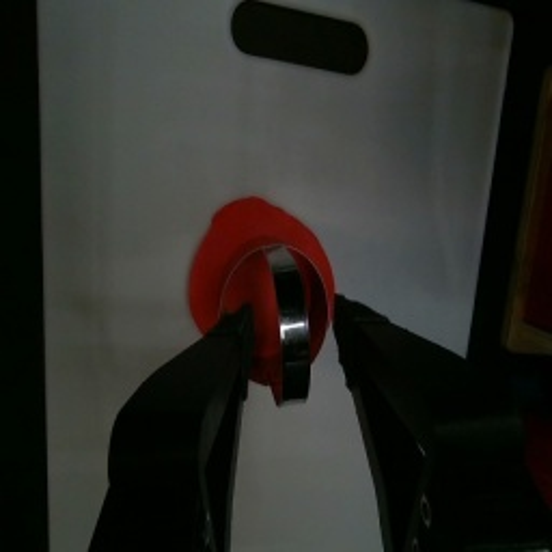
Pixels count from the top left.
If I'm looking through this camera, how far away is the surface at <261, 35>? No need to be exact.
21 cm.
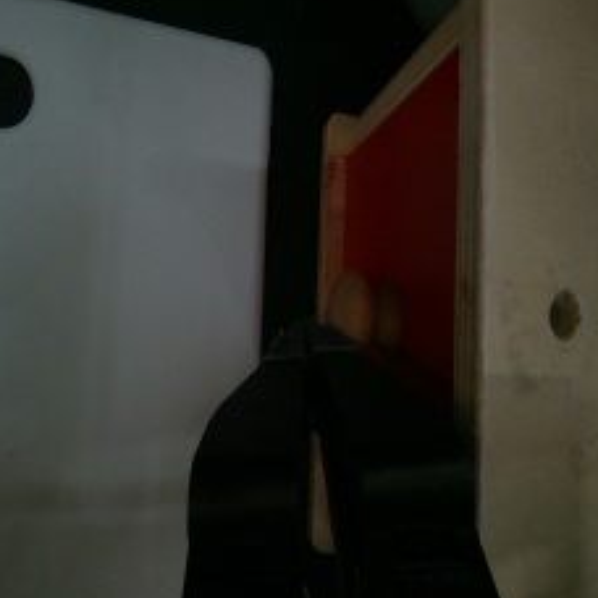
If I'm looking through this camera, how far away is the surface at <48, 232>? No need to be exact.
17 cm.
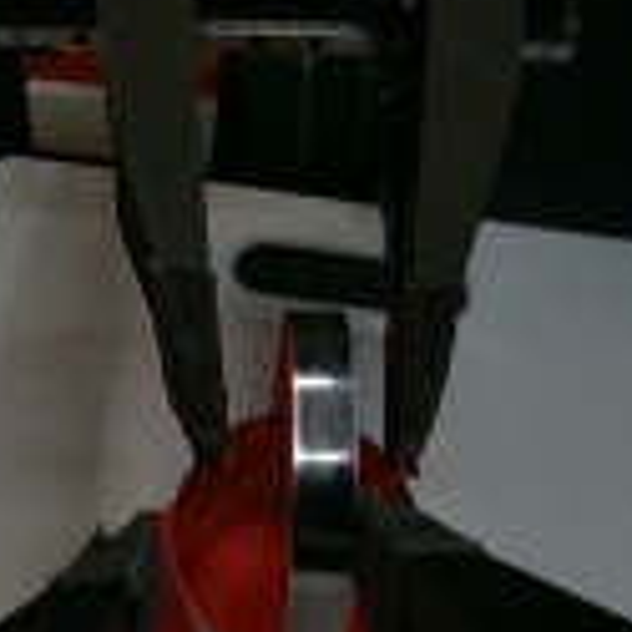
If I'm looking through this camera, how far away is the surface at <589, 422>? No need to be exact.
27 cm.
